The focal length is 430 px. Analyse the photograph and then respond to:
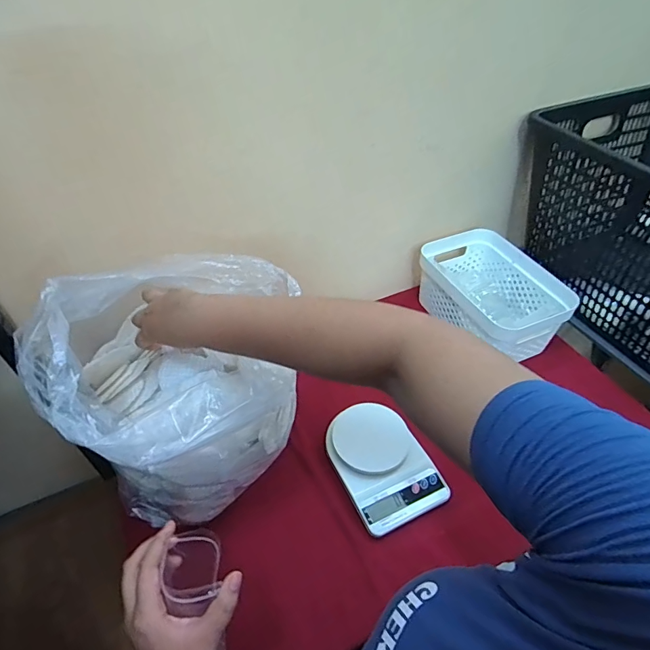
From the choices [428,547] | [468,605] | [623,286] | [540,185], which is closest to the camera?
[468,605]

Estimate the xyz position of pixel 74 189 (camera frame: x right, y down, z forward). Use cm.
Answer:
(-30.8, -16.6, 53.4)

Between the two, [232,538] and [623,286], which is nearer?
[232,538]

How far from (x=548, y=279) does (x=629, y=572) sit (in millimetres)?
666

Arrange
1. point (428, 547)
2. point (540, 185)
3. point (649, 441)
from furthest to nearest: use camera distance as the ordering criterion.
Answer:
point (540, 185) → point (428, 547) → point (649, 441)

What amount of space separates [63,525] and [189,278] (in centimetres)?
64.0

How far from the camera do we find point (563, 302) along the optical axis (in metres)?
0.745

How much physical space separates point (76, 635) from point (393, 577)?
512 millimetres

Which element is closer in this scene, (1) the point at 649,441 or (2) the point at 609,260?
(1) the point at 649,441

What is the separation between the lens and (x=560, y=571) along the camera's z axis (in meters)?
0.212

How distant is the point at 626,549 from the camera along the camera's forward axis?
0.633ft

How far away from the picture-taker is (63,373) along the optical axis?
0.379 m

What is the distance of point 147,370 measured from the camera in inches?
20.79

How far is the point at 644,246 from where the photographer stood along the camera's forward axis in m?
0.632

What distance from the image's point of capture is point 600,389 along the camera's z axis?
0.768m

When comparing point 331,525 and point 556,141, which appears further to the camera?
point 556,141

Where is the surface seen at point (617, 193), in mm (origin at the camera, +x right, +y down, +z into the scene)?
(454, -202, 680)

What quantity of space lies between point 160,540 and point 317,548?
259 millimetres

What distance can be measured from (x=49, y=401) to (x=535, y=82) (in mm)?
925

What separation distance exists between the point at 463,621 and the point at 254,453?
0.891 ft

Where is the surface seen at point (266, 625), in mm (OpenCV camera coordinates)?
(-70, 362, 502)

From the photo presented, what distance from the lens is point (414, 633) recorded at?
0.272m

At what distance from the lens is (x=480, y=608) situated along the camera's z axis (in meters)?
0.253
